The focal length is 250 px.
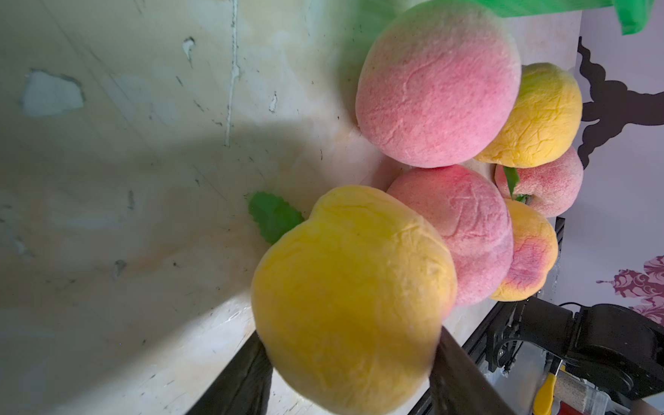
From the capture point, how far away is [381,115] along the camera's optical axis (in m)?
0.109

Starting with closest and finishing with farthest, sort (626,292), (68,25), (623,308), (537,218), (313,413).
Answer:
(68,25), (313,413), (537,218), (623,308), (626,292)

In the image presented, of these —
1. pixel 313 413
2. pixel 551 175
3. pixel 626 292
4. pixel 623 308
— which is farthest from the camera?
pixel 626 292

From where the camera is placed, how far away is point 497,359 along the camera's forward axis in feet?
1.086

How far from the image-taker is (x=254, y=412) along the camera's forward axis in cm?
8.3

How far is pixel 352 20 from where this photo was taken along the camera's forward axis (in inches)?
4.99

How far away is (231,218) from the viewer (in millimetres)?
109

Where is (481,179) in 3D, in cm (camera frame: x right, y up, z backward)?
(8.1, 1.4, -13.2)

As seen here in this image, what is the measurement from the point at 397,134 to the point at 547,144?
0.125 m

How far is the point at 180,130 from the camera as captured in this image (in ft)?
0.304

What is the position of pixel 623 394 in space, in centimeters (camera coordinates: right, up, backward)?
(32.1, -19.4, -26.7)

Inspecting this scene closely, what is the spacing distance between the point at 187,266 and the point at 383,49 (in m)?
0.113

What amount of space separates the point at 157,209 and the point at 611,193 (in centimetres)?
76.0

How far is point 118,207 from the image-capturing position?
0.284 ft

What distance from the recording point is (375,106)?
0.358 ft

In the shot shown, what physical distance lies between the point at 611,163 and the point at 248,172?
28.22 inches

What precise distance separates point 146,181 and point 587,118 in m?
0.738

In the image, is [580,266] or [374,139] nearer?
[374,139]

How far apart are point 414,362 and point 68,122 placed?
0.118m

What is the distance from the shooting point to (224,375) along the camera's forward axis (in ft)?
0.238

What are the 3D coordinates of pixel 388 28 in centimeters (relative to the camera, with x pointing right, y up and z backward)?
(2.4, 7.3, -10.6)

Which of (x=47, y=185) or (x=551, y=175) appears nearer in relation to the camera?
(x=47, y=185)

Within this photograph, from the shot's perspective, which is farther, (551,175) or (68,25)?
(551,175)
